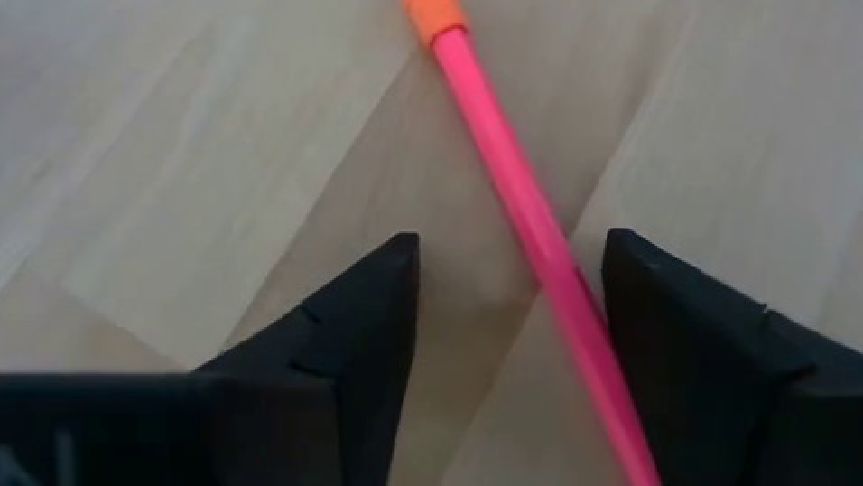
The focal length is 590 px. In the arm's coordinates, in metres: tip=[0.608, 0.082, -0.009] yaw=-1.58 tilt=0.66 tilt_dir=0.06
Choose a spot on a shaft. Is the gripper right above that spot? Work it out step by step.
Shaft: pixel (555, 243)
Where the gripper would land: (514, 268)
Gap right in the image ~ 0.006 m
Gap up in the image ~ 0.000 m
Image right, in the arm's axes = (cos(yaw), sin(yaw)) = (cos(-1.58), sin(-1.58)) = (-0.009, -1.000)
Image up, in the arm's axes = (-sin(yaw), cos(yaw)) = (1.000, -0.009)
Move = gap right * image right + gap up * image up = 0.006 * (-0.009, -1.000) + 0.000 * (1.000, -0.009) = (0.000, -0.006) m
Goal = tip + move = (0.608, 0.082) + (0.000, -0.006) = (0.608, 0.076) m
Distance to move = sqrt(0.000**2 + (-0.006)**2) = 0.006 m
Lined up (within 0.02 m)? 0.006 < 0.02, so yes
